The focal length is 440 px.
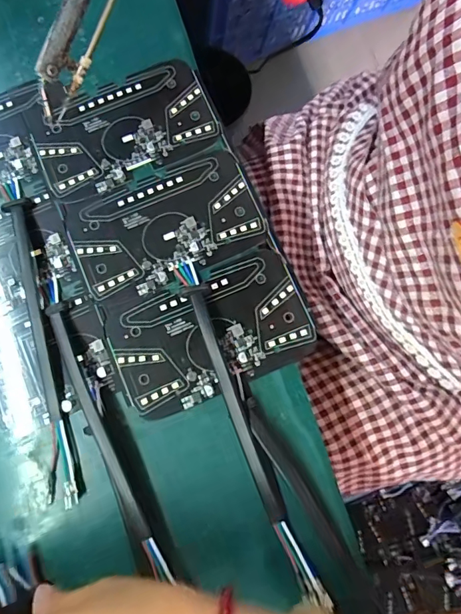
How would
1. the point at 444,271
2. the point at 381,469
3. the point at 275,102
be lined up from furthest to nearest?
the point at 275,102, the point at 381,469, the point at 444,271

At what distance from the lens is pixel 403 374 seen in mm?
404

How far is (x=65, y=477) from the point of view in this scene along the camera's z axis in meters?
0.282

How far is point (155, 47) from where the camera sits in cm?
31.1

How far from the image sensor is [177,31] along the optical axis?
1.013ft

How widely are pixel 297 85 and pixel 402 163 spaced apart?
1060 mm

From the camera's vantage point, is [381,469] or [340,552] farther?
[381,469]

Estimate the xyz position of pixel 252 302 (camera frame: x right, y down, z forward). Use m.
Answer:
(0.012, -0.008, 0.306)

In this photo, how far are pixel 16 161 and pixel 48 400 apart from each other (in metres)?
0.171

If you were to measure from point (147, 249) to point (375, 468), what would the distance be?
263mm

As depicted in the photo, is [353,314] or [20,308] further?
[353,314]

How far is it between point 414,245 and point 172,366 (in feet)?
0.590

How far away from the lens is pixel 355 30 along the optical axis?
3.746 feet

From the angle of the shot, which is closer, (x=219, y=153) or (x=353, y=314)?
(x=219, y=153)

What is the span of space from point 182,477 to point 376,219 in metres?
0.240

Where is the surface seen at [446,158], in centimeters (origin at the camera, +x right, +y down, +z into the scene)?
(11.0, -8.1, 23.9)

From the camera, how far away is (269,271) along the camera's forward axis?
1.008 feet

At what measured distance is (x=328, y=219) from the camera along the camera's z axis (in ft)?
1.356

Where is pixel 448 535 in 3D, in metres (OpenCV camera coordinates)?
(0.324, 0.337, 0.785)

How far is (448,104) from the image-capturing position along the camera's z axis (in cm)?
23.0

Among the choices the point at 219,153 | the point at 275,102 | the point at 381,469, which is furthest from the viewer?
the point at 275,102

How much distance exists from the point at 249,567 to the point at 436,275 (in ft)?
0.704

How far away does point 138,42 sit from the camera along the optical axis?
0.309 metres
